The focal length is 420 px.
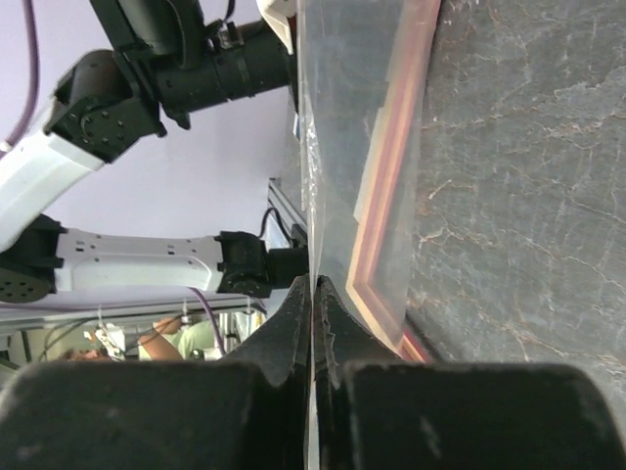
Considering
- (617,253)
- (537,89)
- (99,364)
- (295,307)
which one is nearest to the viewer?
(99,364)

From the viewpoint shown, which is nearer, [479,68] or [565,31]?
[565,31]

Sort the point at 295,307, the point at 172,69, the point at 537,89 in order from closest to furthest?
the point at 295,307 → the point at 537,89 → the point at 172,69

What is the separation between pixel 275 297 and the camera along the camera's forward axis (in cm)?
86.8

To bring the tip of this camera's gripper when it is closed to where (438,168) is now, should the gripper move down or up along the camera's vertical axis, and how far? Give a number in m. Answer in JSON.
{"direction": "up", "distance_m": 0.073}

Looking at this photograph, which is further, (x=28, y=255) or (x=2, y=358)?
(x=2, y=358)

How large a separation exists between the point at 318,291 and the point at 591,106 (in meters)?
0.20

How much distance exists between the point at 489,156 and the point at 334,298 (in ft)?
0.74

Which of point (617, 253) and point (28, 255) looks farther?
point (28, 255)

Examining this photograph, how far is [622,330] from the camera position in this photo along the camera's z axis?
21.2 centimetres

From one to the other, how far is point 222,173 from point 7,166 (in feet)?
1.68

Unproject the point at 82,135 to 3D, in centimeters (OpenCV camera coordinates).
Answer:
(-19.4, -8.4, 35.6)

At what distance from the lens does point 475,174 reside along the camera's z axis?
0.31m

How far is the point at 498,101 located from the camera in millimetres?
286

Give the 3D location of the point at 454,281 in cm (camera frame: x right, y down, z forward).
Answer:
(11.3, 3.7, 33.7)

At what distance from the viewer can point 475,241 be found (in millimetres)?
313

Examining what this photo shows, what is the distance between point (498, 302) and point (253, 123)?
0.67 m

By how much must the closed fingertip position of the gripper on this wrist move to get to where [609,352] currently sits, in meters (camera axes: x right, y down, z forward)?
(0.156, 0.044, 0.068)

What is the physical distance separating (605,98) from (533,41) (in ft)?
0.21

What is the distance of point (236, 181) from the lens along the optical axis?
35.18 inches

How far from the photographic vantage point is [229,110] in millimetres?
824

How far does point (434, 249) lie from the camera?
36.1 cm

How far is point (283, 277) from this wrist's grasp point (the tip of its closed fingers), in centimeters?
47.6

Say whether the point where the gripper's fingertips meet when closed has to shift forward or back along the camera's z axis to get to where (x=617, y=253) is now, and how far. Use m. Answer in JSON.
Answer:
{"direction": "forward", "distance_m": 0.063}

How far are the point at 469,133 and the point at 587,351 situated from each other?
6.60 inches

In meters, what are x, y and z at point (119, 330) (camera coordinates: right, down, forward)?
(-0.422, 0.209, 0.924)

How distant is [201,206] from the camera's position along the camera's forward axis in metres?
0.89
